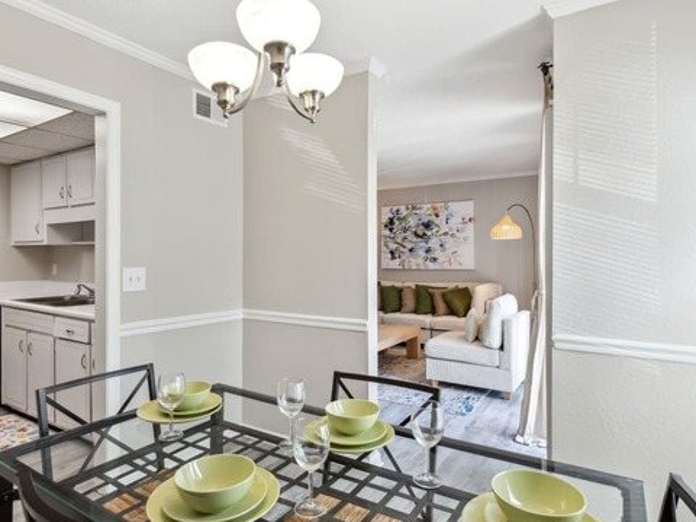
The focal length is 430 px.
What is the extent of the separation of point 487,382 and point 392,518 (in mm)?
3172

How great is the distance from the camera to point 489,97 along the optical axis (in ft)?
10.6

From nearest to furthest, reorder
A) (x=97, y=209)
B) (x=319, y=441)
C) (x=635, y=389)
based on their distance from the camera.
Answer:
(x=319, y=441), (x=635, y=389), (x=97, y=209)

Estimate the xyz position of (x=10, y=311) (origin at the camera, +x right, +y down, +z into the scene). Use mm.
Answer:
(-2781, 414, 3541)

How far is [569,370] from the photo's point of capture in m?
1.96

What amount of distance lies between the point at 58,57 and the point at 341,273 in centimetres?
180

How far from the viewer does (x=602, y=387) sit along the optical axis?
188 cm

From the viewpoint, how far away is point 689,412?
1.73 m

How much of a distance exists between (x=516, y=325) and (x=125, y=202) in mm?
3268

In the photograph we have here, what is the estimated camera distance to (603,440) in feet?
6.14

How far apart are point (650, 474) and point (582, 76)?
1.73m

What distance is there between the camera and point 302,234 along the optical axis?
2.79 m

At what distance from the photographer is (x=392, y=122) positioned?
12.4ft

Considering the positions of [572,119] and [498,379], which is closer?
[572,119]

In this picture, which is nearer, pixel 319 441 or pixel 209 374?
pixel 319 441

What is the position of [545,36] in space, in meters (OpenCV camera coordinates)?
(1.04, -1.17, 2.29)

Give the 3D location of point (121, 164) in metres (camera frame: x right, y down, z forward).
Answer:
(-1.22, -0.52, 2.32)

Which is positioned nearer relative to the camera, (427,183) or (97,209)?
(97,209)

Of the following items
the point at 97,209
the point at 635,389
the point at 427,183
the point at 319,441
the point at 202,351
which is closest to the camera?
the point at 319,441

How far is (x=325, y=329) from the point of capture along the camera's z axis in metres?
2.70

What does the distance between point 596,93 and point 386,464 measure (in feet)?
6.29

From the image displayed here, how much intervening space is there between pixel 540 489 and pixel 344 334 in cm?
169

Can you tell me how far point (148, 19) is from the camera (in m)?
2.10
